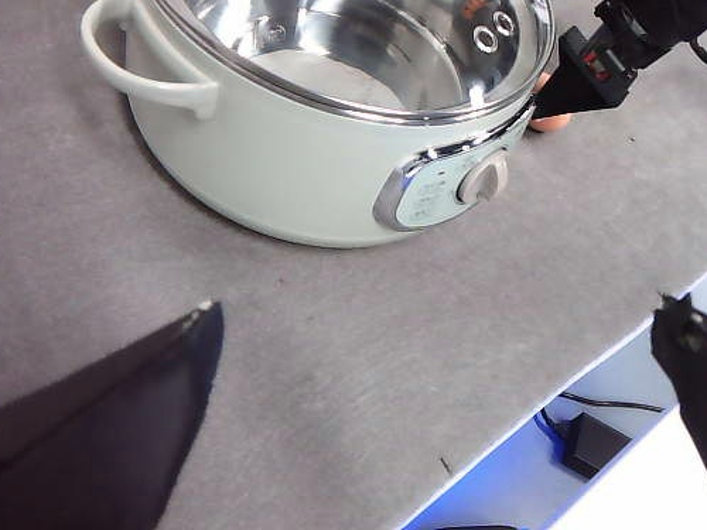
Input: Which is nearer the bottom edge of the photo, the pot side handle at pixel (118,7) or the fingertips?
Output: The fingertips are closer to the bottom edge than the pot side handle at pixel (118,7).
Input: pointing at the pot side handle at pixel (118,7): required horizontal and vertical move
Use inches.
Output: Just 6.1 in to the left and 1.8 in up.
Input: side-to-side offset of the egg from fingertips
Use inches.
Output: Should be 3.6 in to the right.
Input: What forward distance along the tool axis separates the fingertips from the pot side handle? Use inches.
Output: 8.0 in more.
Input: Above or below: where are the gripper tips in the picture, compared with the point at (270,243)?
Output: In the picture, the gripper tips are below the point at (270,243).
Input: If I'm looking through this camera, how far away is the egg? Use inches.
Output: Approximately 21.2 in.
